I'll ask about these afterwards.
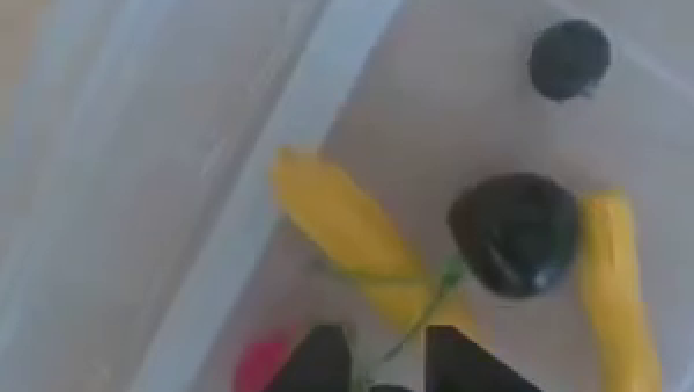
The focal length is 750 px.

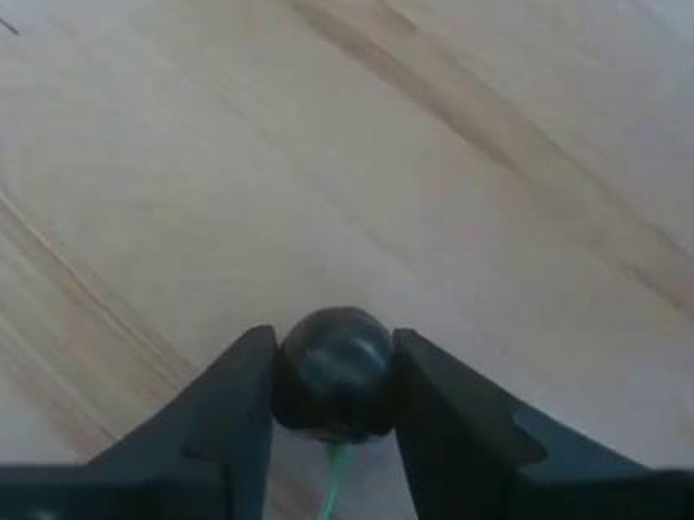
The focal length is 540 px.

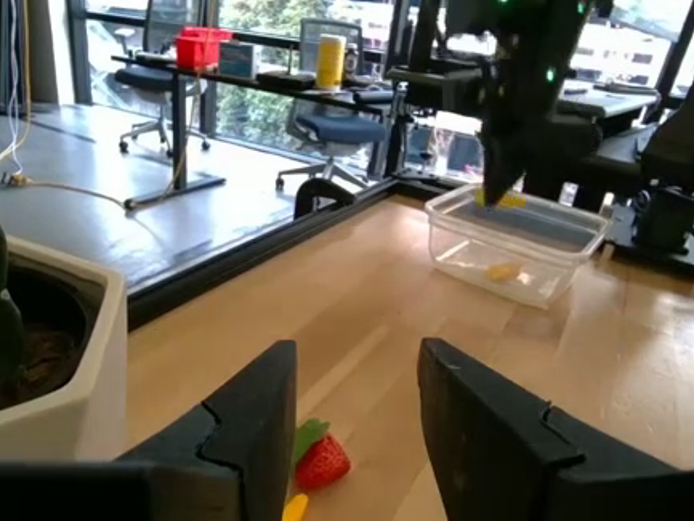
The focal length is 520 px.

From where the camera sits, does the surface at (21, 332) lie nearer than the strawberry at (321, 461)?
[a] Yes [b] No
[a]
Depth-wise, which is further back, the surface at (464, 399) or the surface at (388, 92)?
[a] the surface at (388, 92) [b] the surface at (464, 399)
[a]
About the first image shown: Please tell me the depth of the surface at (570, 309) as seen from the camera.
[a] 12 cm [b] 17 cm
[b]
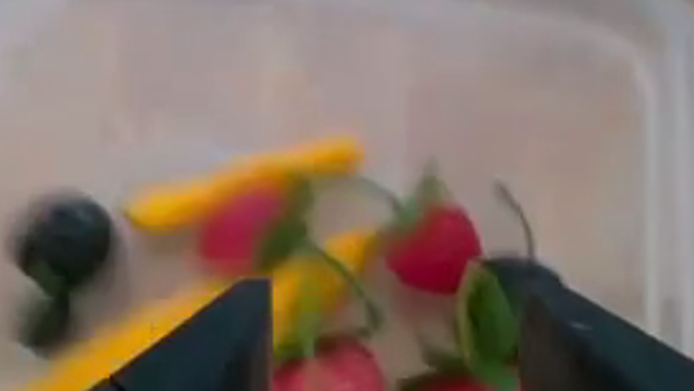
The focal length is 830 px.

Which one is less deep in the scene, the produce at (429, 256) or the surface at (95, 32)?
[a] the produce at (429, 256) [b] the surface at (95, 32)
[a]
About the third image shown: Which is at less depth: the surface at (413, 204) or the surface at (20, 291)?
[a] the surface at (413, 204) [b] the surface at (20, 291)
[b]
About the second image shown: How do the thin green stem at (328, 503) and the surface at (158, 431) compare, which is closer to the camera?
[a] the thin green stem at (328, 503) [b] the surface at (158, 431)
[b]
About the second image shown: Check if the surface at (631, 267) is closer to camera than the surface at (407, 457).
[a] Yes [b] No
[b]
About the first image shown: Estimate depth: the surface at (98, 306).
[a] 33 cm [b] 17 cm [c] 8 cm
[b]
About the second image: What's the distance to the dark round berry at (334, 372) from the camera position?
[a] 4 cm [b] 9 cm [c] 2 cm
[b]
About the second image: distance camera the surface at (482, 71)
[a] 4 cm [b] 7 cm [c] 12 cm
[c]
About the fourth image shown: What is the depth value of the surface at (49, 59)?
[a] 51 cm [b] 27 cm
[b]
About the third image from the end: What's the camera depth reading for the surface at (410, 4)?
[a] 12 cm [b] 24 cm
[a]
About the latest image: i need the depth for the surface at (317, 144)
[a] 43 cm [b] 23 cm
[b]
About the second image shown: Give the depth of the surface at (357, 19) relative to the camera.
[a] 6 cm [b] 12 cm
[b]
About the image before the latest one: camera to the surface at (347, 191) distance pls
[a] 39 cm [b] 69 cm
[b]
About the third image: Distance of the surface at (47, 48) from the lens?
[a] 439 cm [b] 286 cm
[a]
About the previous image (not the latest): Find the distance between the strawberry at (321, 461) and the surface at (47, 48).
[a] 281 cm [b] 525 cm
[b]
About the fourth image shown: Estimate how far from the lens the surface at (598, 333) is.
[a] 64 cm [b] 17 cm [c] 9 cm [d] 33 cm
[c]
